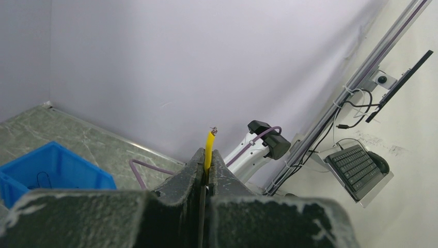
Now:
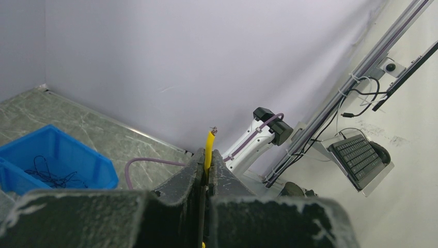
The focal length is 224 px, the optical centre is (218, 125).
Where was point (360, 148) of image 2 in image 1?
[358, 158]
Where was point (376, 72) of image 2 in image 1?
[368, 84]
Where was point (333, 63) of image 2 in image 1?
[327, 76]
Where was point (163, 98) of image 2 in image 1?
[163, 113]
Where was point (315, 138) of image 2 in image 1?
[313, 149]
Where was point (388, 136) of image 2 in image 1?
[386, 145]
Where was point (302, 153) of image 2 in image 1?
[301, 164]
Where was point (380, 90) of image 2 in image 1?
[373, 102]
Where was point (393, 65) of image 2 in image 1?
[385, 78]
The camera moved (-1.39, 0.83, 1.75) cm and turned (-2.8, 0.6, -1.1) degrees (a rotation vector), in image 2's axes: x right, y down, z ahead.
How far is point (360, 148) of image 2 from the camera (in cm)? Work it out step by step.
In image 1: (358, 158)
Lens distortion: small
With the camera's turn undone = (358, 158) rotated by (2.8, -0.6, 1.1) degrees = (353, 149)
Disparity in x = 353 - 360 = -7 px, too small to triangulate
Depth by eye ≈ 77.5 cm
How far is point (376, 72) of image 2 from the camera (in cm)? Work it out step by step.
In image 1: (368, 84)
Lens distortion: small
With the camera's turn undone = (368, 84) rotated by (2.8, -0.6, 1.1) degrees = (367, 76)
Disparity in x = 367 - 376 = -9 px, too small to triangulate
Depth by eye ≈ 66.8 cm
